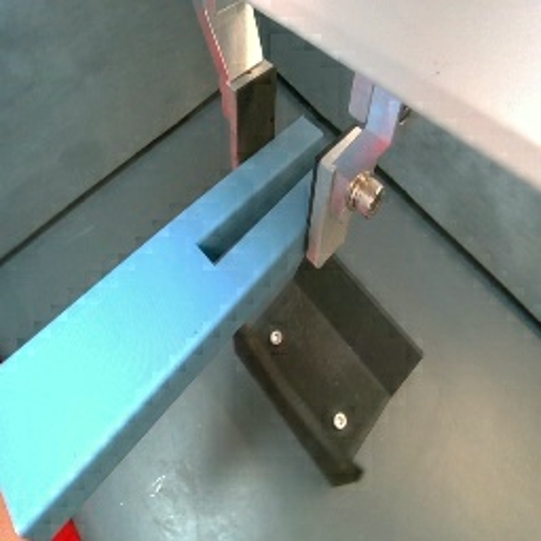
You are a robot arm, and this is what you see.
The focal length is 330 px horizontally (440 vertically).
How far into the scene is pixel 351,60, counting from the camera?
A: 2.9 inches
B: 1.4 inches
A
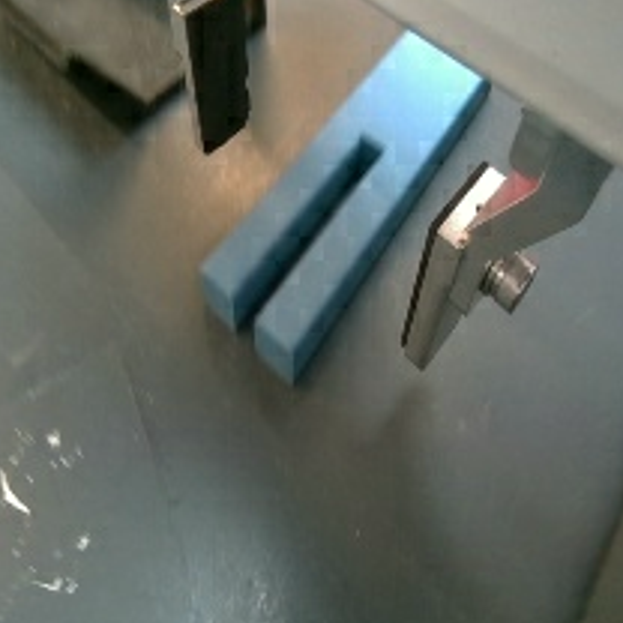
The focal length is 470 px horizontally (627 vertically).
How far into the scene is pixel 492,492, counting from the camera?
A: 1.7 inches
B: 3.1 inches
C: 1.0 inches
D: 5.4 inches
D
